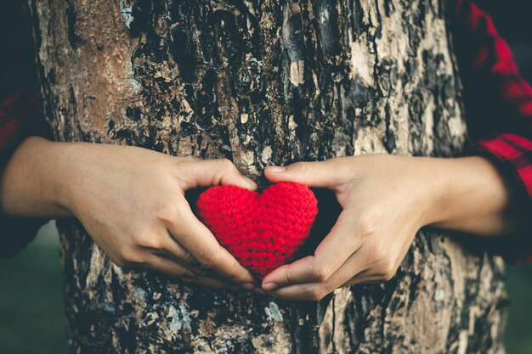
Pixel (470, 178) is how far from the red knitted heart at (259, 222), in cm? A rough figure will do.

20 centimeters.

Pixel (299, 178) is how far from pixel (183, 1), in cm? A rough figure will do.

17 centimeters.

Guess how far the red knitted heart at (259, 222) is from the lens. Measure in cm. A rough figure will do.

53 centimeters.

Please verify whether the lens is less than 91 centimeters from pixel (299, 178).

Yes.

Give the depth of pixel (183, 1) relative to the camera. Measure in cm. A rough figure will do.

54 centimeters.

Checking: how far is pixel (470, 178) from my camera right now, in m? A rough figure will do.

0.59 meters.

